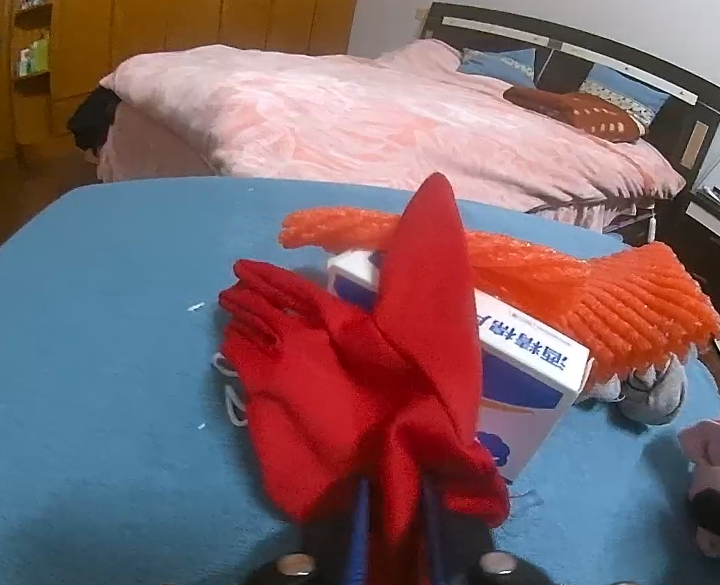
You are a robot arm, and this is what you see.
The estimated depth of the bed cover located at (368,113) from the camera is 580 mm.
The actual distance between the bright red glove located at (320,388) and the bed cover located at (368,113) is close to 534 mm.
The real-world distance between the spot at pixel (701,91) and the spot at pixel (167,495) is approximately 2341 mm.
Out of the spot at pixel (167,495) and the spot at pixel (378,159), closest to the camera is the spot at pixel (167,495).
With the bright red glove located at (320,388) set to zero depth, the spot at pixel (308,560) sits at -64 mm.
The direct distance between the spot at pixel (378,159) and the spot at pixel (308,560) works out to 527 mm.
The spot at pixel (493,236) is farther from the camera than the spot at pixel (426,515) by 82 mm.
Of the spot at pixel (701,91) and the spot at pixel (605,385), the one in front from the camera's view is the spot at pixel (605,385).
